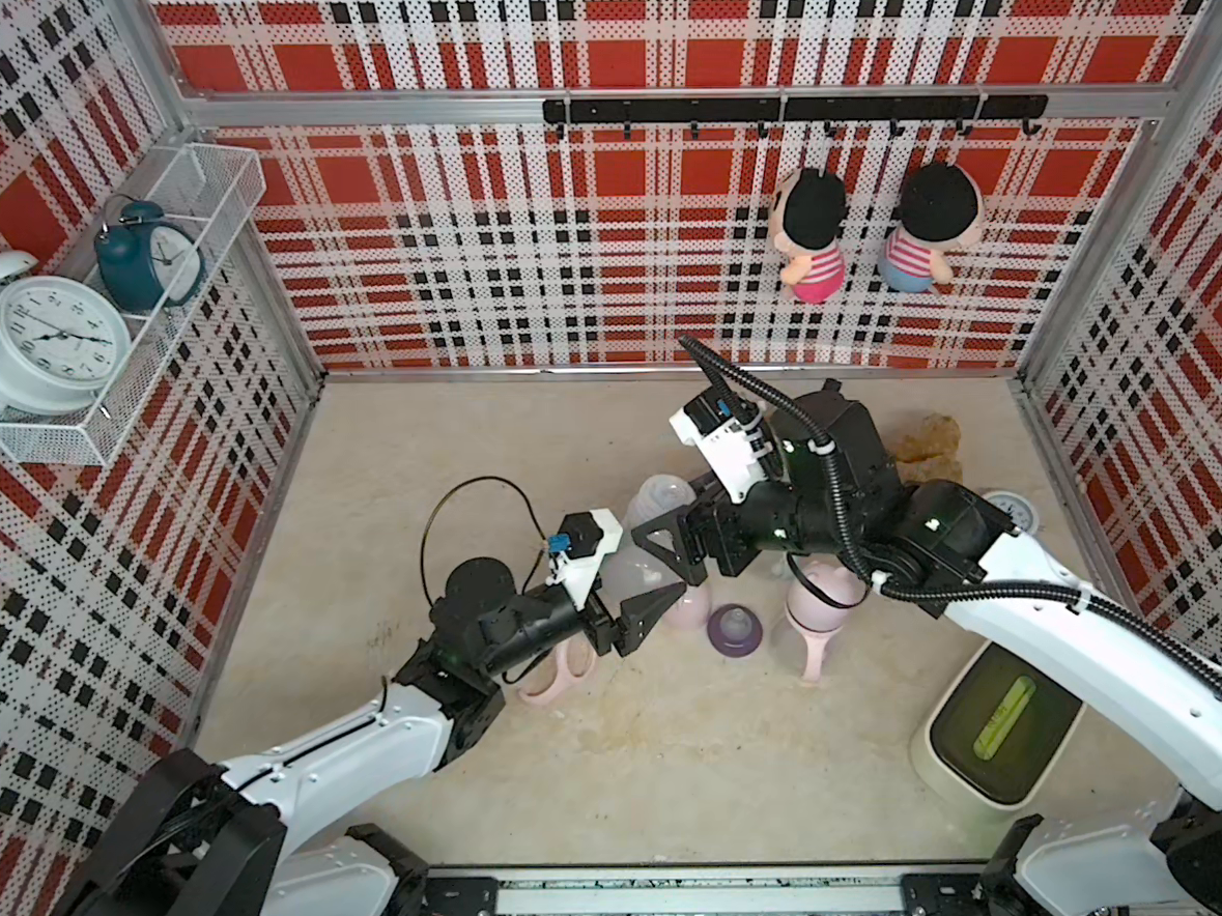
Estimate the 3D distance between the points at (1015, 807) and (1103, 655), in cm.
40.6
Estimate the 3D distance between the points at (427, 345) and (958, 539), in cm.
96.5
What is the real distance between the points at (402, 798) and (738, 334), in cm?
83.1
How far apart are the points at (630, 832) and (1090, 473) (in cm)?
83.9
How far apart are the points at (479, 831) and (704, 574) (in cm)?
41.9
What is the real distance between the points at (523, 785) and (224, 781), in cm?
43.3
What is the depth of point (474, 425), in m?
1.161
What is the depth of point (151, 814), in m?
0.436
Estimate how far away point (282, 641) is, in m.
0.932
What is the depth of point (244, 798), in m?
0.455
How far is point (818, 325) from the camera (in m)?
1.245
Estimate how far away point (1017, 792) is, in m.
0.767
